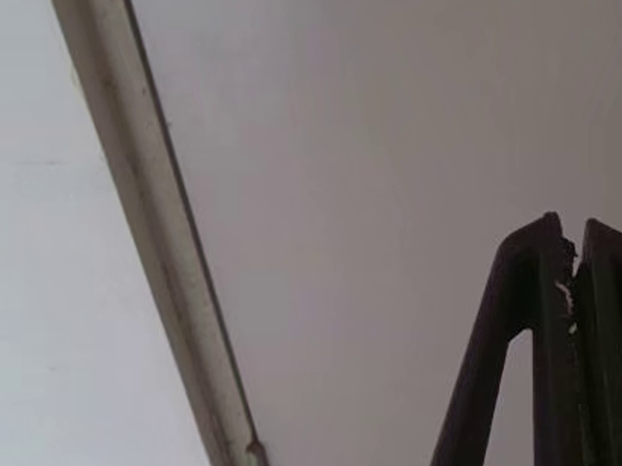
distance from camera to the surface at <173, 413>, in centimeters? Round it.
83 centimeters.

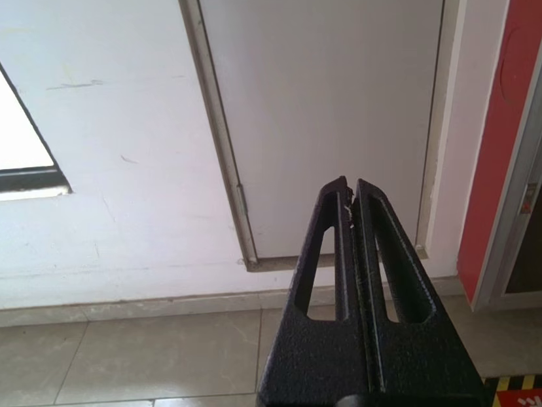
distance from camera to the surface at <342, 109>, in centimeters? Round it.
103 centimeters.

